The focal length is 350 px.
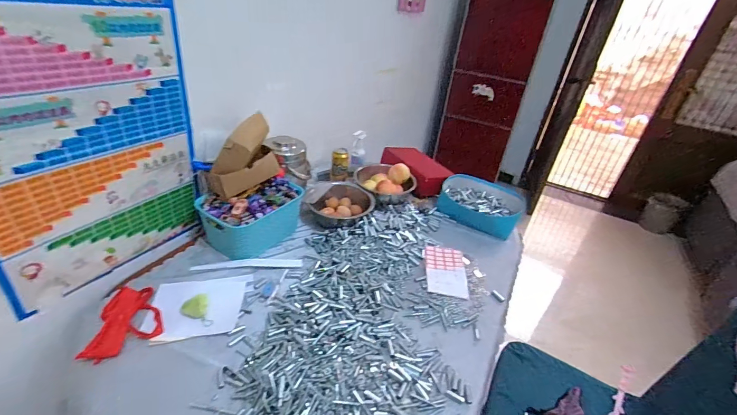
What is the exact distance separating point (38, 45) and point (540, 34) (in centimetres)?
242.1

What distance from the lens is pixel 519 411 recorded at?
105.1 centimetres

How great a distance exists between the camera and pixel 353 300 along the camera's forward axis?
90.5cm

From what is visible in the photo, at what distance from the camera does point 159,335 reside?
78.9 cm

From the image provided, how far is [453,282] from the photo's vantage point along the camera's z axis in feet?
3.392

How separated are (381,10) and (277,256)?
4.820 feet

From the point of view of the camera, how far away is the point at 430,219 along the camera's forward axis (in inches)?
51.68

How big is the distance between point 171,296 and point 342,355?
1.478 ft

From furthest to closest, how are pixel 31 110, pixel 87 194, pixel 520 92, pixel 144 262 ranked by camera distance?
pixel 520 92
pixel 144 262
pixel 87 194
pixel 31 110

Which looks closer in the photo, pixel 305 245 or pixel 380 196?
pixel 305 245

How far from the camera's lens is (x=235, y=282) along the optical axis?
933 millimetres

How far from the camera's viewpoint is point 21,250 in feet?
2.271

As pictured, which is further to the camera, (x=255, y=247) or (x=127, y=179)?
(x=255, y=247)

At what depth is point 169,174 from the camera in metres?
0.963

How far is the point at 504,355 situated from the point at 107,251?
1.251 meters

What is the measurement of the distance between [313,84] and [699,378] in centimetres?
191.1

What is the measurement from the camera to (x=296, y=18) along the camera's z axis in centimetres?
176.3

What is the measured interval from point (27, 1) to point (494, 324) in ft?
3.781

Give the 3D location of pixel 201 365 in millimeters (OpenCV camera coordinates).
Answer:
(-352, 334, 744)

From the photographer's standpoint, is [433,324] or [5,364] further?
[5,364]

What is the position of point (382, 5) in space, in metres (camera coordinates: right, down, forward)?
(0.073, -1.056, 1.840)

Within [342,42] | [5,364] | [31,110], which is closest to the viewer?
[31,110]

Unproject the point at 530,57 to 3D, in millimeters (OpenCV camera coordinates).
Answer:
(1065, -986, 2314)
